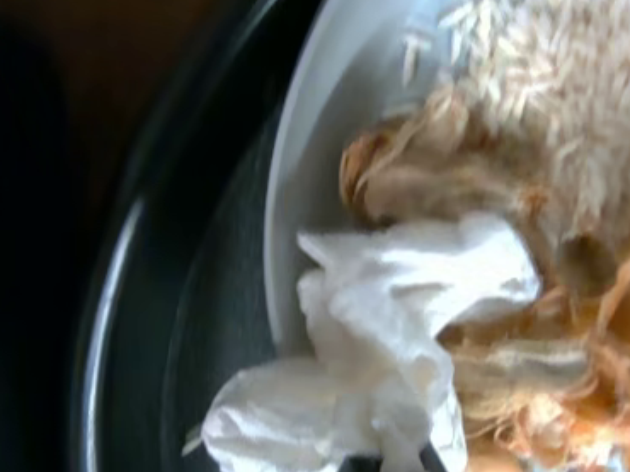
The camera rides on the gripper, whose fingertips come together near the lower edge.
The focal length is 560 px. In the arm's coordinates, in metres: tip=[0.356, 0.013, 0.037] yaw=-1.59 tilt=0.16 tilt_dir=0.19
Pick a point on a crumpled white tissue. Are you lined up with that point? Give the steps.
Crumpled white tissue: pixel (372, 358)
Going straight down, the gripper lands at: (399, 358)
Error right in the image ≈ -0.004 m
Error up in the image ≈ 0.018 m
Image right, in the arm's axes = (cos(yaw), sin(yaw)) = (cos(-1.59), sin(-1.59)) = (-0.019, -1.000)
Image up, in the arm's axes = (-sin(yaw), cos(yaw)) = (1.000, -0.019)
Move = error right × image right + error up × image up = -0.004 × (-0.019, -1.000) + 0.018 × (1.000, -0.019) = (0.018, 0.004) m
Goal = tip + move = (0.356, 0.013) + (0.018, 0.004) = (0.374, 0.017) m
Distance to move = √(0.018² + 0.004²) = 0.018 m
Lined up (within 0.02 m)? 0.018 < 0.02, so yes
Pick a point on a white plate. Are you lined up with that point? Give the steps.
White plate: pixel (309, 145)
Going straight down, the gripper lands at: (399, 358)
Error right in the image ≈ -0.018 m
Error up in the image ≈ 0.051 m
Image right, in the arm's axes = (cos(yaw), sin(yaw)) = (cos(-1.59), sin(-1.59)) = (-0.019, -1.000)
Image up, in the arm's axes = (-sin(yaw), cos(yaw)) = (1.000, -0.019)
Move = error right × image right + error up × image up = -0.018 × (-0.019, -1.000) + 0.051 × (1.000, -0.019) = (0.051, 0.017) m
Goal = tip + move = (0.356, 0.013) + (0.051, 0.017) = (0.407, 0.030) m
Distance to move = √(0.051² + 0.017²) = 0.054 m
Lined up (within 0.02 m)? 0.054 ≥ 0.02, so no
